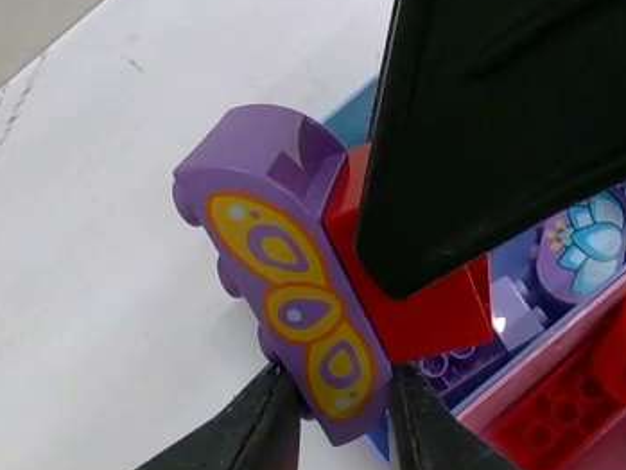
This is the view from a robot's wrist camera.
[INFO] the purple brick near (271,262) camera range: 0.120 meters
[INFO] measured depth of the spot at (203,2): 0.490 meters
[INFO] the spot at (404,131) depth estimate: 0.099 meters
[INFO] line length the purple brick near (271,262) to the spot at (547,390): 0.229 meters
